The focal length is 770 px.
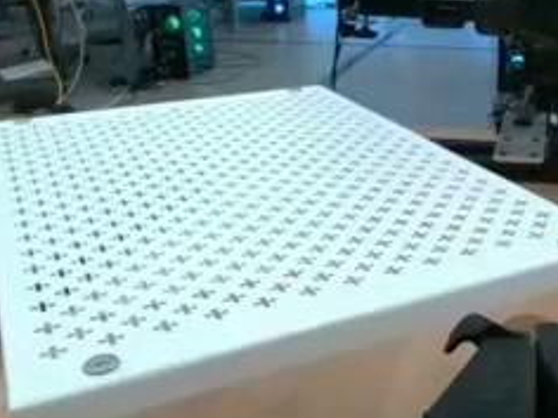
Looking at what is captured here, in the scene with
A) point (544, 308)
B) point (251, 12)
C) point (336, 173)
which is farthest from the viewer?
point (251, 12)

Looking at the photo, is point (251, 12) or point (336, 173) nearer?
point (336, 173)

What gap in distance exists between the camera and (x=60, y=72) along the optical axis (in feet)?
16.04

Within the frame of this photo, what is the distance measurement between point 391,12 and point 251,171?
928 millimetres

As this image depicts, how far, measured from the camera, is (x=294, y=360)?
0.795ft

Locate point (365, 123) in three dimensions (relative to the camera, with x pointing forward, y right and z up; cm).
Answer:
(46.0, 5.2, 5.1)

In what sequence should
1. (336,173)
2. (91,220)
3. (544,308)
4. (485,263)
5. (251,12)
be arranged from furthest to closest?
(251,12)
(544,308)
(336,173)
(91,220)
(485,263)

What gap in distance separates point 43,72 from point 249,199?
4783 mm

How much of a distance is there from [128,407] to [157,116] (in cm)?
28.8

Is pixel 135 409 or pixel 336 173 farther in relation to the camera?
pixel 336 173

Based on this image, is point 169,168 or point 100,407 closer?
point 100,407

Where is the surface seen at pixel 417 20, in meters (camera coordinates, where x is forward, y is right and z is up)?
(1.217, 0.222, 0.305)

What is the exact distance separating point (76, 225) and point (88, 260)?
0.122ft

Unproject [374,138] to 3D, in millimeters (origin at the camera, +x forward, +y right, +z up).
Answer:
(431, 54, 40)

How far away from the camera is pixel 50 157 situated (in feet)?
1.40

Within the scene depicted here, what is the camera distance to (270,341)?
238 mm

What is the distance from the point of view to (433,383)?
436 millimetres

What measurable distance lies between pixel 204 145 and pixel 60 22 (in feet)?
16.18

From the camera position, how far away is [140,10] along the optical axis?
515.5cm

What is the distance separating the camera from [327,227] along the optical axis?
12.32 inches

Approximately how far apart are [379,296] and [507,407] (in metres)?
0.18

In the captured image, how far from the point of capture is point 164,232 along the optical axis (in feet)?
1.05

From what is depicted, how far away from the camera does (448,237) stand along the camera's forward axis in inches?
11.53
